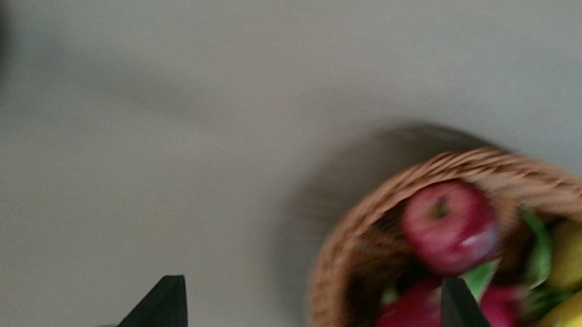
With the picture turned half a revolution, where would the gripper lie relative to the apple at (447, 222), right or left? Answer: right
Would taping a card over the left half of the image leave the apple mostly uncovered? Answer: yes
